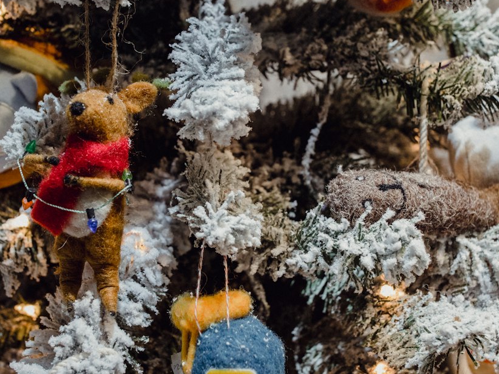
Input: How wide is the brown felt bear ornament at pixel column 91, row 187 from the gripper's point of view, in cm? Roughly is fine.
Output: That'd be about 5 centimeters.
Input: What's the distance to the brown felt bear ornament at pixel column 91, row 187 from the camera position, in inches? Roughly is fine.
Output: Depth: 17 inches.
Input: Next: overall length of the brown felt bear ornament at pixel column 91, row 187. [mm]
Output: That's around 108 millimeters.
